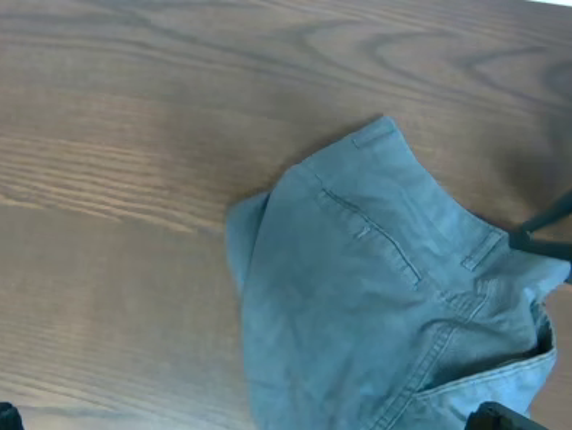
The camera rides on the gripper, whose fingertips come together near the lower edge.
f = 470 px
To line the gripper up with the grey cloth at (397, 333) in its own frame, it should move 139mm to the right and 181mm down.
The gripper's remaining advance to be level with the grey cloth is 294mm.
